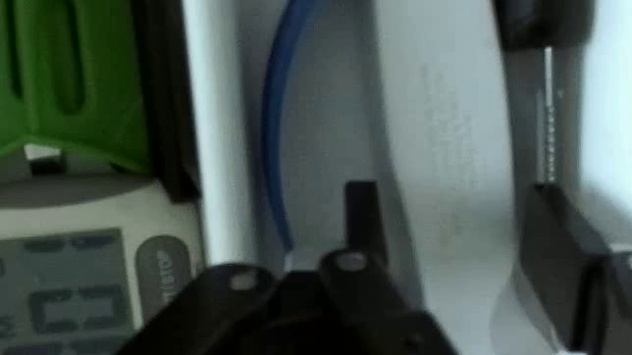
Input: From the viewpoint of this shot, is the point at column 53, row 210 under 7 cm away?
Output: No.
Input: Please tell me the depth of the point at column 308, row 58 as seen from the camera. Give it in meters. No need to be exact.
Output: 0.17 m, roughly.
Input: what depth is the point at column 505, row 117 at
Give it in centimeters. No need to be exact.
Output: It's roughly 17 cm from the lens.
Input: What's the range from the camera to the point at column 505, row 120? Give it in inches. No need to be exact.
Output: Looks like 7 in.
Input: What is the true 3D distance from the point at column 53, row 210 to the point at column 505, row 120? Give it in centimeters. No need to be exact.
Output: roughly 10 cm
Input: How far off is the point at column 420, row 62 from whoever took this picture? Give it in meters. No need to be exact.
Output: Roughly 0.16 m.
